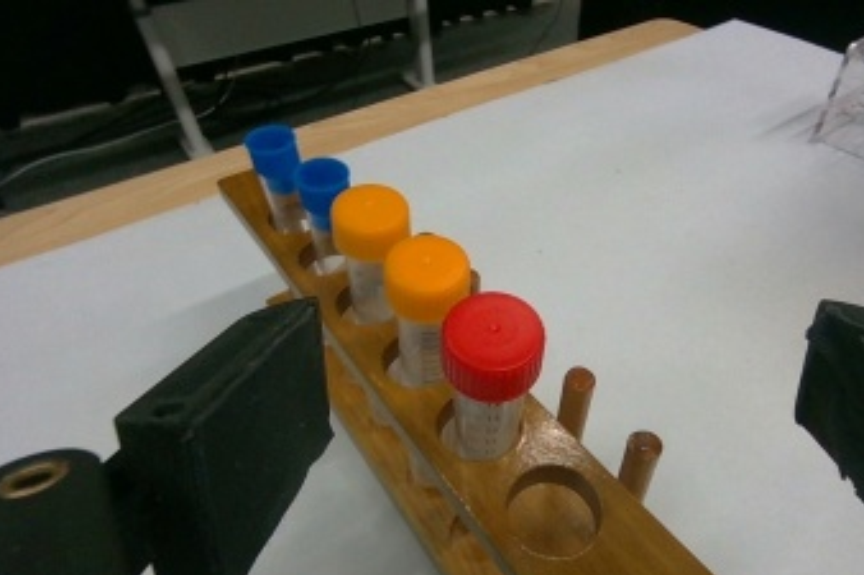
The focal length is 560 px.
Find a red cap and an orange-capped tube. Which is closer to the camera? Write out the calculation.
Red cap: at (494, 330), depth ≈ 10.8 cm
Orange-capped tube: at (369, 210), depth ≈ 14.9 cm
Compare the depths: 10.8 < 14.9
Closer to the camera: red cap
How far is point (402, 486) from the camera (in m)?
0.210
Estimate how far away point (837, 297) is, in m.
0.309
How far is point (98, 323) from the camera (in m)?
0.292
